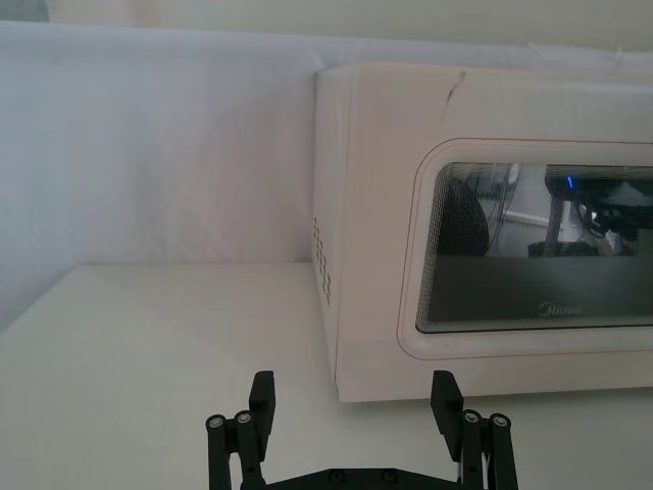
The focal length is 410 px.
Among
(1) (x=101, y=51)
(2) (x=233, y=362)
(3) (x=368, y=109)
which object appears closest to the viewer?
(3) (x=368, y=109)

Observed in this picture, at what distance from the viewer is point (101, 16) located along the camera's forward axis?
1.689 feet

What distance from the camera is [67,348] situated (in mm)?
386

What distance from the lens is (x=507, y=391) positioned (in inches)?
12.60

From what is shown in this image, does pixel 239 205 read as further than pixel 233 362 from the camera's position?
Yes

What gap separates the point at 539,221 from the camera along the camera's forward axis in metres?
0.282

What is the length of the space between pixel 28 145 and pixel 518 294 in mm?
562

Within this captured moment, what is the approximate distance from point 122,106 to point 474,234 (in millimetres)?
434

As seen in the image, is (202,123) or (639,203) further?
(202,123)

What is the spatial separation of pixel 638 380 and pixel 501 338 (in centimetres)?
13.4

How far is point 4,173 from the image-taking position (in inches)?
19.44

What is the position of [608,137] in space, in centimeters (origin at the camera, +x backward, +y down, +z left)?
(-25.0, -6.7, -17.3)

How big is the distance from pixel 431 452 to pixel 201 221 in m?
0.396

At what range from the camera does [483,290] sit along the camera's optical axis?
0.961 feet

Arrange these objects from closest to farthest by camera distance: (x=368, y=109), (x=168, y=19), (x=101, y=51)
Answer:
(x=368, y=109) < (x=101, y=51) < (x=168, y=19)

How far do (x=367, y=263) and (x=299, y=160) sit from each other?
0.297 meters

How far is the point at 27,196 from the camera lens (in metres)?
0.507

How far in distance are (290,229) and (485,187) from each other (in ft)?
1.119

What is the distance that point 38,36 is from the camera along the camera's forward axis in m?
0.449

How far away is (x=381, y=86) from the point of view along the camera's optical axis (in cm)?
22.4

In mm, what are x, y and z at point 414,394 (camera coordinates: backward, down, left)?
(-312, 115, -65)

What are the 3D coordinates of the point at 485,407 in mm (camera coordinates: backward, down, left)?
(-337, 136, -130)
